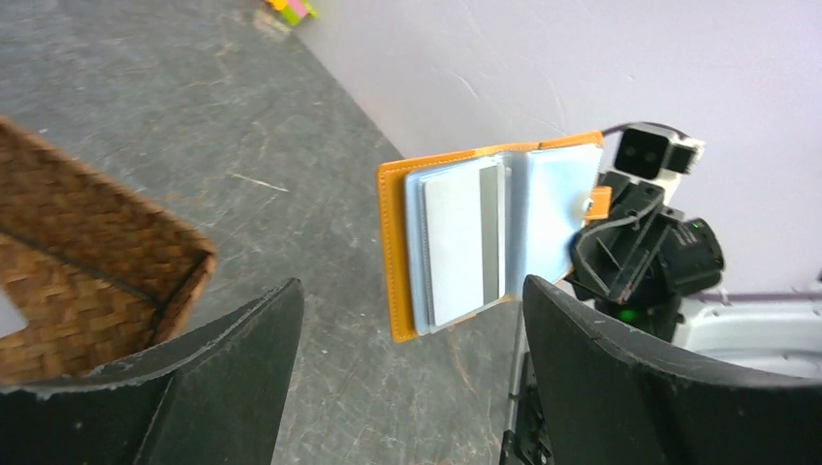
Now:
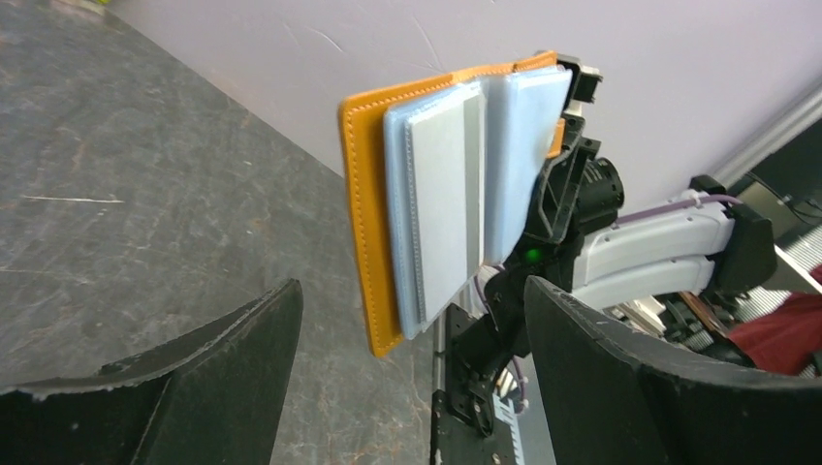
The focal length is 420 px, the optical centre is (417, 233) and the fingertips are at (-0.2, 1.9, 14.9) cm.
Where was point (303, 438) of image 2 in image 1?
[396, 434]
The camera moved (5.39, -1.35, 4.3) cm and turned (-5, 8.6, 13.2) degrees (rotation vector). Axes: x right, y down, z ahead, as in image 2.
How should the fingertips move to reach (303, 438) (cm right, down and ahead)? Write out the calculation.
In image 1: (396, 434)
Lens distortion: small
Corrected for the turn = (396, 434) rotated by (5, -8.6, -13.2) degrees = (376, 399)
Shift in x = 376 - 303 = 73 px
Pixels from centre = 376 - 417 = -41 px
Depth = (focal length × move right - pixels from centre × move ahead) / shift = (420 × 5.39 - (-41) × 4.3) / 73 = (2263.8 - (-176.3)) / 73 = 2440.1 / 73 = 33.4 cm
Right of the camera = (x - centre x) × depth / focal length = (303 - 417) × 33.4 / 420 = -9.1 cm
Down from the camera = (y - centre y) × depth / focal length = (438 - 233) × 33.4 / 420 = 16.3 cm
Offset = (right, down, depth) - fingertips = (-9.1, 16.3, 33.4) - (-0.2, 1.9, 14.9) = (-8.9, 14.4, 18.5) cm
Between the fingers? no
